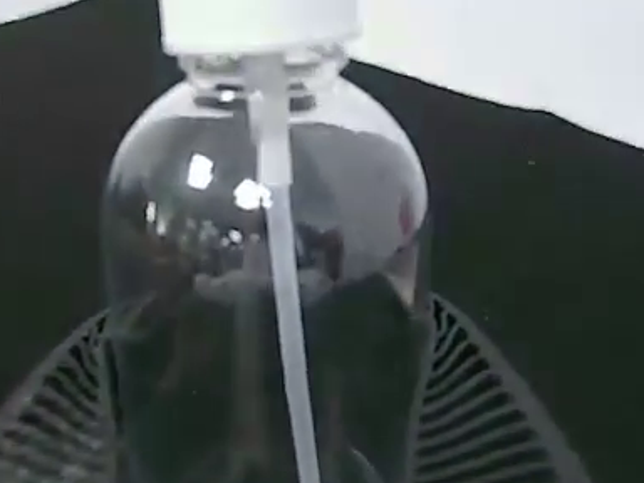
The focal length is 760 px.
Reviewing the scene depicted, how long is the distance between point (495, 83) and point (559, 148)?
3.51 inches

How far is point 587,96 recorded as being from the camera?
343 millimetres

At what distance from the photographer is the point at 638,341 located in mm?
200

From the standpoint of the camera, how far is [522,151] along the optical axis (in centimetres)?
28.8

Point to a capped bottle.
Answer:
(265,200)

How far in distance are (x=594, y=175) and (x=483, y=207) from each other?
5.7cm

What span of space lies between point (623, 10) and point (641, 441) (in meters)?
0.217

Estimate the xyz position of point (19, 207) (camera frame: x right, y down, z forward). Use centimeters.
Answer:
(-9.3, -1.1, 23.2)

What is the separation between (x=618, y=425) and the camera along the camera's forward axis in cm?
17.3

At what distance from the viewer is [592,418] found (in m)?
0.175

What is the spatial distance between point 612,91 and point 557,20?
40 millimetres

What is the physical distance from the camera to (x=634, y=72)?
0.327 meters

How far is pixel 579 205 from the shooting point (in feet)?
0.850

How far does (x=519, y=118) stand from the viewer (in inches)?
12.15

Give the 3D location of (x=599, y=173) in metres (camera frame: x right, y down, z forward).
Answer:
(0.101, -0.025, 0.280)
